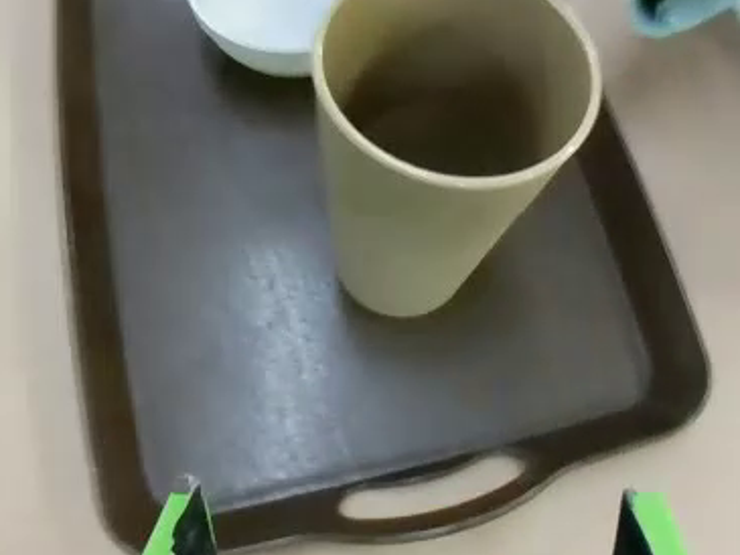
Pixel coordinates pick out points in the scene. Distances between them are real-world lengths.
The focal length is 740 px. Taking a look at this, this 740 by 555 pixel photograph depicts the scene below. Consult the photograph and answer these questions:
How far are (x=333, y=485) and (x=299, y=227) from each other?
0.416ft

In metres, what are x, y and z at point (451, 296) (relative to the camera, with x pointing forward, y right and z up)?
(0.356, 0.039, -0.009)

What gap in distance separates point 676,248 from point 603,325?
2.58 inches

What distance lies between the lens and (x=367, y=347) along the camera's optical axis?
34.5 centimetres

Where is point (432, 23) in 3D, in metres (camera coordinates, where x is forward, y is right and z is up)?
(0.256, 0.022, 0.093)

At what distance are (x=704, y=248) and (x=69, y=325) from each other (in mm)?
328

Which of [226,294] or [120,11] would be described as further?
[120,11]

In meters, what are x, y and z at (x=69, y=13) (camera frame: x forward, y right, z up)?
(0.385, -0.175, 0.154)

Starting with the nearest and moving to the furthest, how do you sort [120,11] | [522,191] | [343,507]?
[522,191] < [343,507] < [120,11]

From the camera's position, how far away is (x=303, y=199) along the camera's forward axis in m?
0.37

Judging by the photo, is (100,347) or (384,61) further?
(100,347)

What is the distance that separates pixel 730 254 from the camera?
376 mm

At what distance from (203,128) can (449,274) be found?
0.17 m

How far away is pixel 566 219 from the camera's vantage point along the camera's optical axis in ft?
1.23

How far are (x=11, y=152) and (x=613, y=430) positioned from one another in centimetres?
35.2

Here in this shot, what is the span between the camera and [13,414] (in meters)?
0.33

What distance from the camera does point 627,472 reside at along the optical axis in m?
0.33

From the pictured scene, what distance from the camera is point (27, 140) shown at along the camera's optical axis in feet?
1.25

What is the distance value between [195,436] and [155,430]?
20 mm

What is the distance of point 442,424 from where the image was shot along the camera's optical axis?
1.097 ft

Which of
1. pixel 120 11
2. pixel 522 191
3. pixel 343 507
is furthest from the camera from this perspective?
pixel 120 11

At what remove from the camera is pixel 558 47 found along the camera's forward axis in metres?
0.23

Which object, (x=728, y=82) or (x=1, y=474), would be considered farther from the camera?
(x=728, y=82)
